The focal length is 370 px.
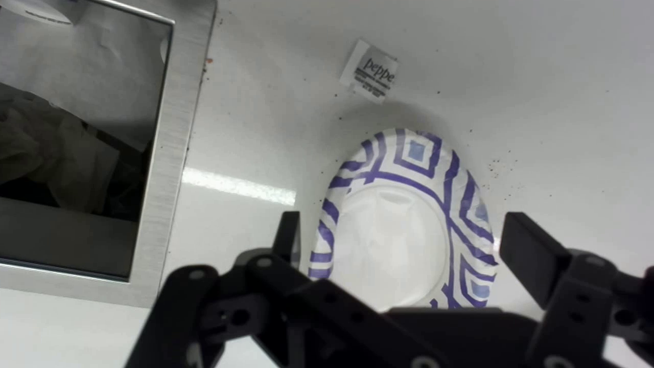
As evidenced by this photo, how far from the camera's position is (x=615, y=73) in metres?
0.237

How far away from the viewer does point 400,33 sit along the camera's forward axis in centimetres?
21.1

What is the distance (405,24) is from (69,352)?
29.3cm

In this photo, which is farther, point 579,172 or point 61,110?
point 61,110

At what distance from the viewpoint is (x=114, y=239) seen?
0.884ft

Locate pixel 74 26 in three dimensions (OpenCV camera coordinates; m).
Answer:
(-0.249, -0.156, 0.367)

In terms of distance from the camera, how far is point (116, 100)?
381 millimetres

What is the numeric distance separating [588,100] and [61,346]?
375 millimetres

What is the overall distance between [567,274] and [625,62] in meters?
0.205

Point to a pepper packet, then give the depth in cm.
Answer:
(371, 72), 21.5 cm

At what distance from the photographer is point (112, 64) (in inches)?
14.80

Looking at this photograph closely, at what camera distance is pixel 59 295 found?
230mm

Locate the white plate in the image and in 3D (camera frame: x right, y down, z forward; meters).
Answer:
(388,245), at (0.039, 0.041, 0.255)

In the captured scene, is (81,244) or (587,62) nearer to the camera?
(587,62)

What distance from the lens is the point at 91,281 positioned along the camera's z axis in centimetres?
23.0

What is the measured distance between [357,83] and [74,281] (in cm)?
20.9

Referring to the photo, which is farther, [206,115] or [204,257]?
[204,257]

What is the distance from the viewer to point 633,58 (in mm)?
235

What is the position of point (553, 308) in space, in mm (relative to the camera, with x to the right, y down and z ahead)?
(52, 29, 87)
